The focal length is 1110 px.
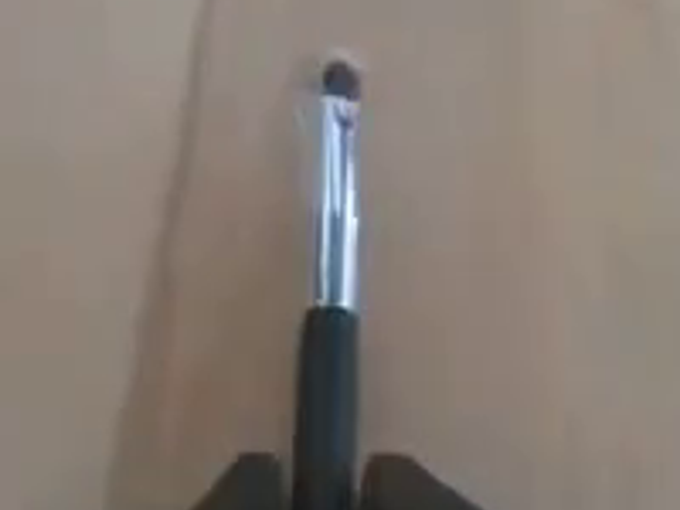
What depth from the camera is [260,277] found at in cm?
10.2

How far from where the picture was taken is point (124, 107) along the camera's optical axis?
0.109 meters

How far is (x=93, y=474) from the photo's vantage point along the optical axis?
0.092 meters

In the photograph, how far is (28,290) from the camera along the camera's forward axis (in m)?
0.099

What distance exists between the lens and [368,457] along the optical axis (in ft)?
0.322

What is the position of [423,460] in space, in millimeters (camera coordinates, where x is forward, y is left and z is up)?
(96, -7, -18)

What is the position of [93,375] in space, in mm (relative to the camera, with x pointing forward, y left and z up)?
(96, 22, -11)

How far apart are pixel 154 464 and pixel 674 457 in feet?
0.148

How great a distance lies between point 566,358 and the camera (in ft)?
0.333

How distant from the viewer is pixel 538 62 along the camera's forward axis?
4.63 inches

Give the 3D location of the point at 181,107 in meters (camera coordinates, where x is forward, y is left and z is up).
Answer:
(0.110, 0.016, 0.015)

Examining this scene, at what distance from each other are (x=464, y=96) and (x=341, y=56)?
0.043ft

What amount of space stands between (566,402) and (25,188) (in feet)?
0.177

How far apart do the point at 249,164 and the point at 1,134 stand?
0.081 feet

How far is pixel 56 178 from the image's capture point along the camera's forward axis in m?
0.105

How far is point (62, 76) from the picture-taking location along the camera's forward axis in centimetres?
11.0

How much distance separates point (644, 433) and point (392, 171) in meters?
0.034
